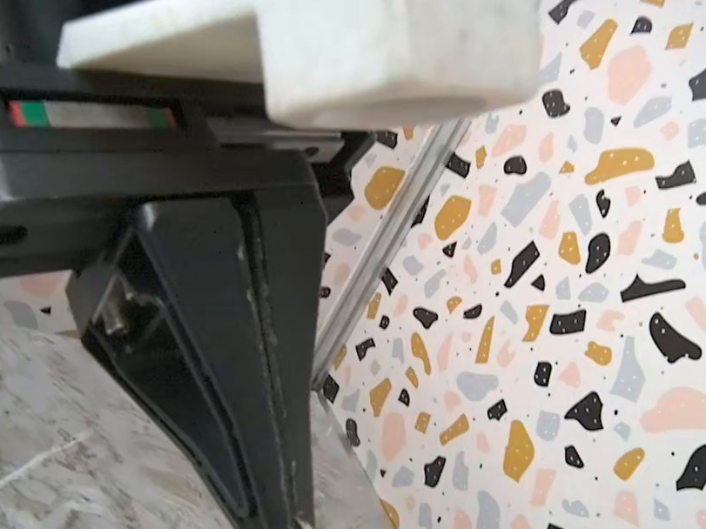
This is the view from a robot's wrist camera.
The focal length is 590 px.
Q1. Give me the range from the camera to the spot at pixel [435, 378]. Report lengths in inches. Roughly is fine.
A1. 30 in

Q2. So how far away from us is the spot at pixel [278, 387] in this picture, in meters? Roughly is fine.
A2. 0.13 m

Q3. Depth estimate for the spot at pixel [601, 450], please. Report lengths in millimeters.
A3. 561 mm

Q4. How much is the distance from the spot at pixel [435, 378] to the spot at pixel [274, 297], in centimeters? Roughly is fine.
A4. 65 cm

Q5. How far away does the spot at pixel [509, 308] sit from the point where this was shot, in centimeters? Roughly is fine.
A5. 70 cm

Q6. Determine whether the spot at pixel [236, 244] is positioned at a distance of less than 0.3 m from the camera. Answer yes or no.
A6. Yes

